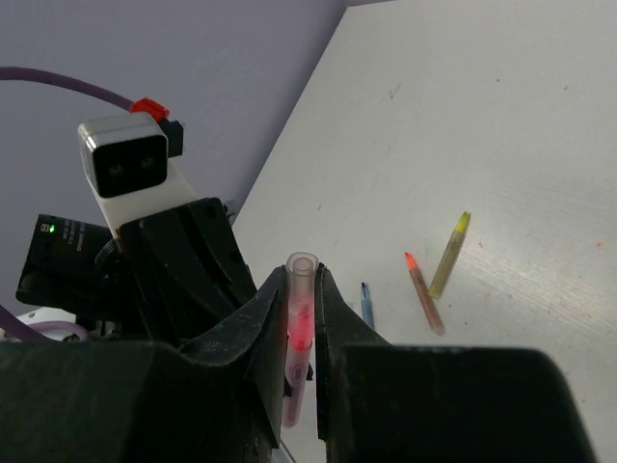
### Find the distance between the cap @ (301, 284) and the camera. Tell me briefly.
The distance between the lens and the cap @ (301, 284) is 14.5 cm.

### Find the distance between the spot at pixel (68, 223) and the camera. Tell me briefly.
The distance between the lens and the spot at pixel (68, 223) is 27.6 cm.

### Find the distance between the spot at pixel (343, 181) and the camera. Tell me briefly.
The distance between the lens and the spot at pixel (343, 181) is 60.9 cm.

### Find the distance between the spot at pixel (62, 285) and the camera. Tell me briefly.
The distance between the lens and the spot at pixel (62, 285) is 26.8 cm.

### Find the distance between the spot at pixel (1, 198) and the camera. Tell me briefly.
The distance between the lens and the spot at pixel (1, 198) is 58.5 cm.

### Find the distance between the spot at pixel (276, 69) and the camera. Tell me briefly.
The distance between the lens and the spot at pixel (276, 69) is 76.8 cm.

